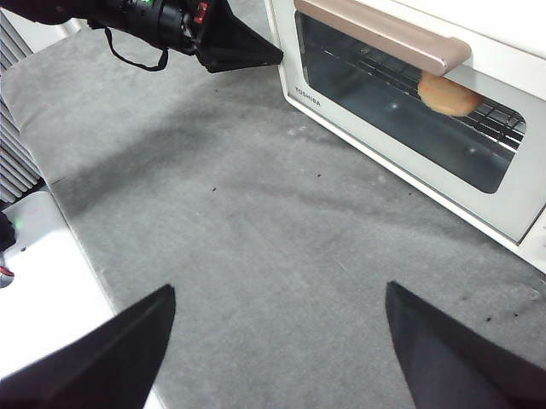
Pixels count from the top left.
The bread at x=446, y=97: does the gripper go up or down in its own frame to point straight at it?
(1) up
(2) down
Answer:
(1)
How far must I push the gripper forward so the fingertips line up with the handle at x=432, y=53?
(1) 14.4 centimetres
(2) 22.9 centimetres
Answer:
(1)
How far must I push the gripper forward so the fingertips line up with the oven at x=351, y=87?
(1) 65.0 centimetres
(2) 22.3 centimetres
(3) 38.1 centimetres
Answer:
(3)
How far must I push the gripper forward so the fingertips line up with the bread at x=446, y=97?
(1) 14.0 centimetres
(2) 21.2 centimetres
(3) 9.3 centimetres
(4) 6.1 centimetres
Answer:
(2)
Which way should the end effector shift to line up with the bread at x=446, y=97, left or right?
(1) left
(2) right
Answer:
(2)
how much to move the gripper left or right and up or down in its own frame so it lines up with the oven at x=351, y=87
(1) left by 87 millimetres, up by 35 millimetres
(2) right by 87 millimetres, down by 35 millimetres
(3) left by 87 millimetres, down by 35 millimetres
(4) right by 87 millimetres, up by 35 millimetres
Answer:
(4)
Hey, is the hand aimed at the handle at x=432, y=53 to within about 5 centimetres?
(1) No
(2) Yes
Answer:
(1)
